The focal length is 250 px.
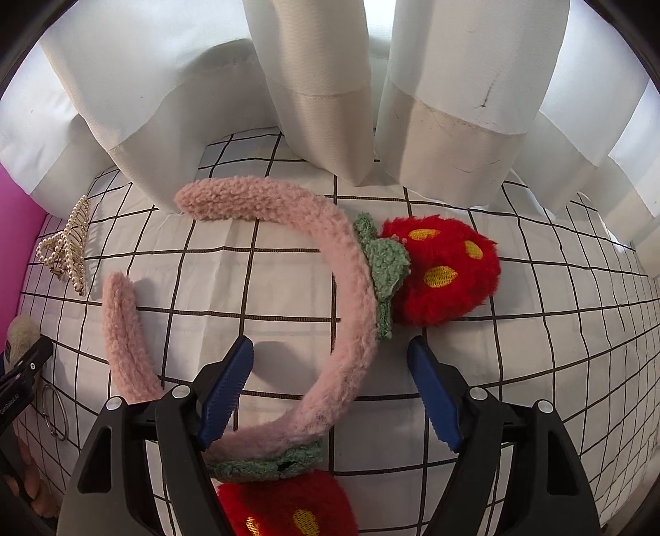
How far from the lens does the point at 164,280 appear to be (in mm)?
133

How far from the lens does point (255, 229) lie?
0.146m

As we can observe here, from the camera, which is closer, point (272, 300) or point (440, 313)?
point (440, 313)

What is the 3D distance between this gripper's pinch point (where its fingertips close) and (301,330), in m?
0.021

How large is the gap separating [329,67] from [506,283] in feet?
0.518

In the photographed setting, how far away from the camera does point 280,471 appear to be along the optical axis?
0.070m

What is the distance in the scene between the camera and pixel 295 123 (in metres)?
0.131

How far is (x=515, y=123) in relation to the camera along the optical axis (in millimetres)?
85

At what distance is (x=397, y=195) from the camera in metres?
0.158

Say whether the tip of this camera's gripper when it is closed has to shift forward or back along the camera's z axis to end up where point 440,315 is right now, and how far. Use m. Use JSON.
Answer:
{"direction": "back", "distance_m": 0.029}

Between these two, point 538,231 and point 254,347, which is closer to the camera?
point 254,347

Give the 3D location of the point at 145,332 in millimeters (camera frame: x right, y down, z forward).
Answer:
(-112, 32, 120)

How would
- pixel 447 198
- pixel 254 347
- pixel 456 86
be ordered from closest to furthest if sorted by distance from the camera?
pixel 456 86 → pixel 254 347 → pixel 447 198

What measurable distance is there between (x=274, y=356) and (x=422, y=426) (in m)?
0.083

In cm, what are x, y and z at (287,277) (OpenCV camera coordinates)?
(-2.4, -0.1, 13.5)

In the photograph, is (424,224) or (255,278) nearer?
(424,224)

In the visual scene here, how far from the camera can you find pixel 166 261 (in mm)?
139

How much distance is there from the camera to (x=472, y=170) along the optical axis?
0.391 feet

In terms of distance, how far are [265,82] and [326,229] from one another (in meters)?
0.146

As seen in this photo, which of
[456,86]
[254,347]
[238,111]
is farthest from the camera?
[238,111]

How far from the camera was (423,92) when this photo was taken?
92mm

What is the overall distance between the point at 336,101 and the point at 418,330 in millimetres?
123

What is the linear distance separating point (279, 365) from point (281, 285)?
0.042 meters

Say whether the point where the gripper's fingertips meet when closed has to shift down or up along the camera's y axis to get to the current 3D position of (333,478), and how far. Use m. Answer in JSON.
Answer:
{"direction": "down", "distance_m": 0.044}

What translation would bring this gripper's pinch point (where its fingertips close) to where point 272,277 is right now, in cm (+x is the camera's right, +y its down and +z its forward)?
(-3.3, -3.8, 0.6)

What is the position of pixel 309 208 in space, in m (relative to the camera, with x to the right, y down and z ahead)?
(-0.011, -0.035, 0.119)
